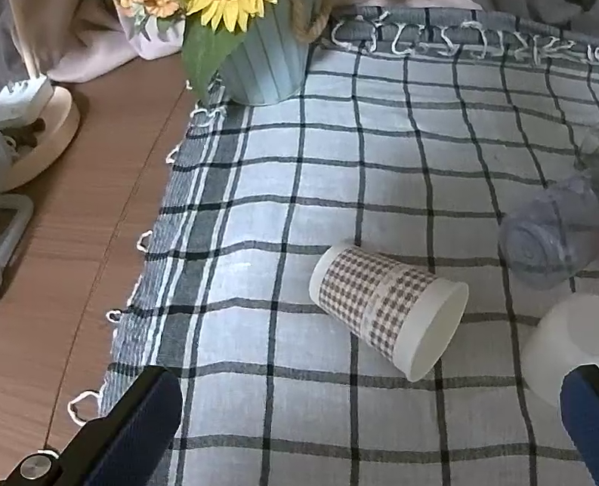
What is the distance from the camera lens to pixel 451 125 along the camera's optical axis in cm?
46.0

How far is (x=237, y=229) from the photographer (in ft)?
1.32

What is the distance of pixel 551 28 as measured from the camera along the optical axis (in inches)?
19.78

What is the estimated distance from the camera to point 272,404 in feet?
1.01

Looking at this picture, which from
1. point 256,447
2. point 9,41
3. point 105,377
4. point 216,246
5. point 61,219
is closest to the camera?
point 256,447

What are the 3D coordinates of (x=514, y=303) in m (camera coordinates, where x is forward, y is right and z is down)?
(0.331, 0.165, 0.048)

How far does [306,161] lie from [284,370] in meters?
0.21

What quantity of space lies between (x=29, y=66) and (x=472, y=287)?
0.64 meters

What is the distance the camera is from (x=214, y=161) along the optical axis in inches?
18.11

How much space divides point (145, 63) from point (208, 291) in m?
0.42

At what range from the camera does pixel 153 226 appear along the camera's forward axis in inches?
16.61

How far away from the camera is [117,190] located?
46.3 centimetres

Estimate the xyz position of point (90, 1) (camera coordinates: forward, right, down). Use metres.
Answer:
(0.600, -0.339, -0.367)

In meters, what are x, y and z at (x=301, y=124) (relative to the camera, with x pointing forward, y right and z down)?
(0.483, 0.000, -0.126)

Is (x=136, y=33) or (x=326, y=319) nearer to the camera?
(x=326, y=319)

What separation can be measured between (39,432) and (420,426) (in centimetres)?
29.7

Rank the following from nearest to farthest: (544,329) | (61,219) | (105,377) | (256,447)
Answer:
(544,329) → (256,447) → (105,377) → (61,219)

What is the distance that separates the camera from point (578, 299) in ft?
0.85

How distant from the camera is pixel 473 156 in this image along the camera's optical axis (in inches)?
16.94

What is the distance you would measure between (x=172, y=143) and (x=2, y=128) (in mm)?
245

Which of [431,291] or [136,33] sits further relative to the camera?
[136,33]

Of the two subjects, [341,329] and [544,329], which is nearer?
[544,329]

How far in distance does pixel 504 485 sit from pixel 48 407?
347mm
